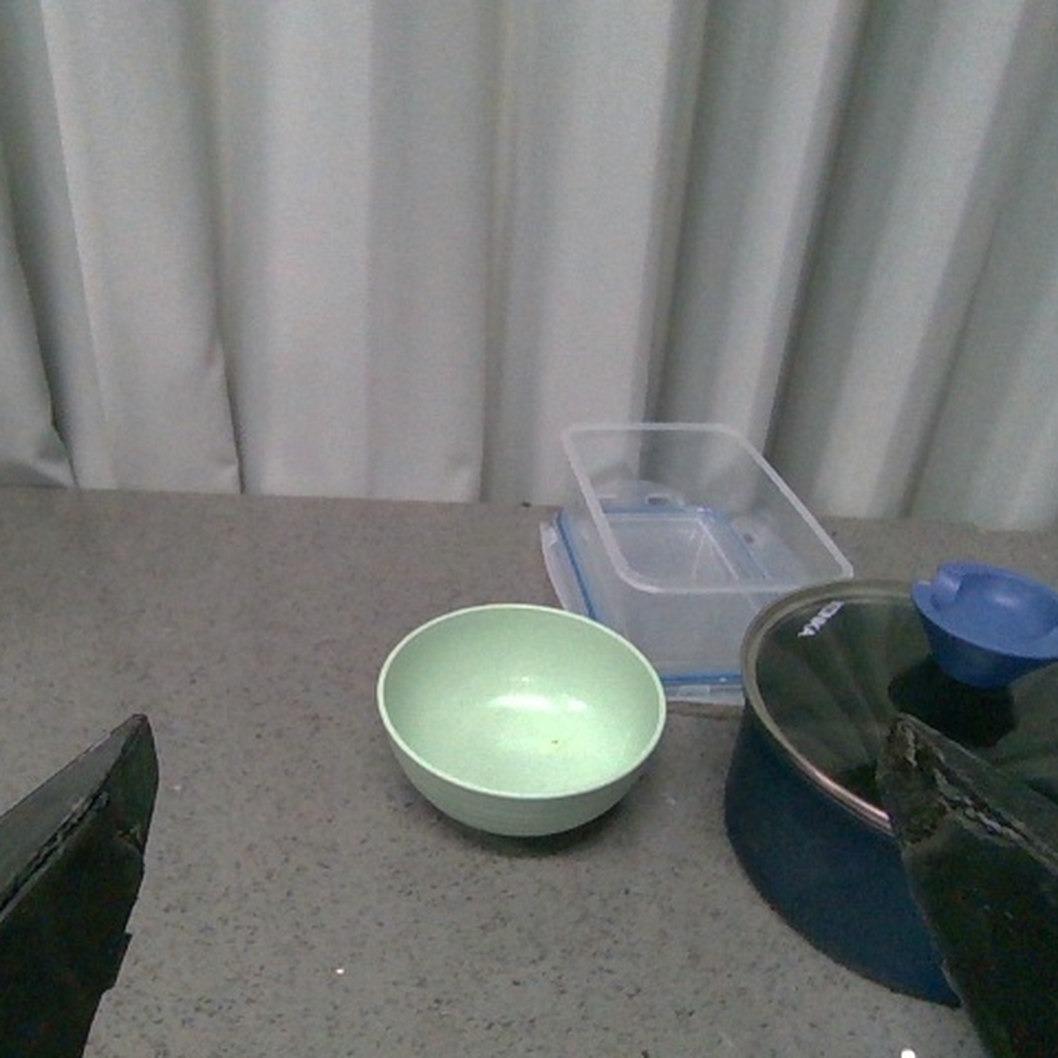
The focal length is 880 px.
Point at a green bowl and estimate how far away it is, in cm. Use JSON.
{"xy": [523, 715], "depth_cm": 47.4}
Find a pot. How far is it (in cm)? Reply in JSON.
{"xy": [979, 651], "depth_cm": 31.8}
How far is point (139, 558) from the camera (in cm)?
63.0
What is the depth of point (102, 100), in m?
0.554
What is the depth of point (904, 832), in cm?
9.6
